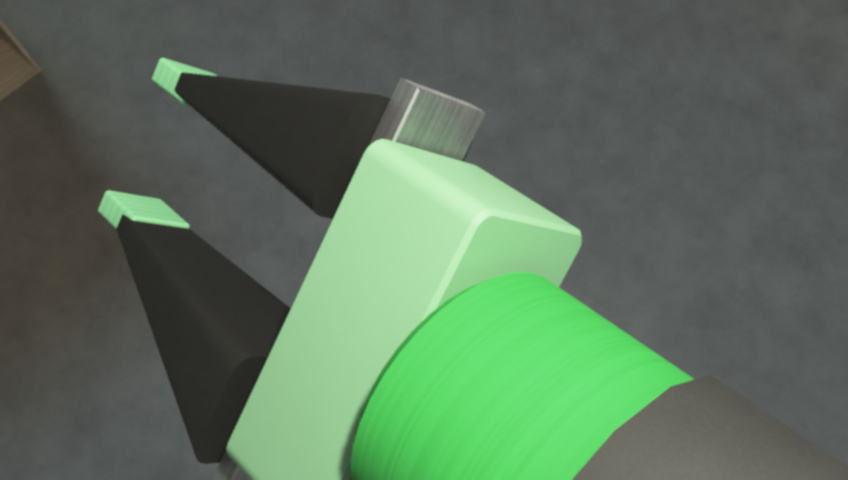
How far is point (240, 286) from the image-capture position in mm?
244

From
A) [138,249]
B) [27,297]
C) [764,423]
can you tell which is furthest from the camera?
[27,297]

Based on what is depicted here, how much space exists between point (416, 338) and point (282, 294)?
3.927 feet

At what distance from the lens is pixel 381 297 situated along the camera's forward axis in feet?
0.605

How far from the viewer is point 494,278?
180 mm

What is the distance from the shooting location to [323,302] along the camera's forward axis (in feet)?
0.635

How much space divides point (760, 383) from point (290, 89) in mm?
1222

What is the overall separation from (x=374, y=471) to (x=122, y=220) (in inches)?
4.60

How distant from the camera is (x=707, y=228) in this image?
4.522 ft

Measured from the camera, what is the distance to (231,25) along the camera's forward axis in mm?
1474

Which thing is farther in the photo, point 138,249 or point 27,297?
point 27,297

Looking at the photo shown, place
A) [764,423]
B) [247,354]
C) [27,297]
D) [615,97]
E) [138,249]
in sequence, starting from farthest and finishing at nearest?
[615,97], [27,297], [138,249], [247,354], [764,423]

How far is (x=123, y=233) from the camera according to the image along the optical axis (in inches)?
9.96

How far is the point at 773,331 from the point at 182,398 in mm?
1238

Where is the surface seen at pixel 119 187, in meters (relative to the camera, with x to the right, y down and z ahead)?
(-0.433, -0.075, 1.398)

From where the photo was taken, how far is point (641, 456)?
5.73 inches

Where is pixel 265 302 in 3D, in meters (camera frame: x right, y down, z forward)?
(-0.039, 0.015, 0.241)

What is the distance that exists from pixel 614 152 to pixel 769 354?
0.351 meters

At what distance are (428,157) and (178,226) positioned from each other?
0.095 metres

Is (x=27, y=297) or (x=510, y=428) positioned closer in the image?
(x=510, y=428)

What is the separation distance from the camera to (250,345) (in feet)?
0.701

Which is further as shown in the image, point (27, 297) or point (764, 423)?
point (27, 297)

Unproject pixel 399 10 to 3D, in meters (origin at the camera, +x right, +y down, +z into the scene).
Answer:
(-0.037, -0.346, 1.481)
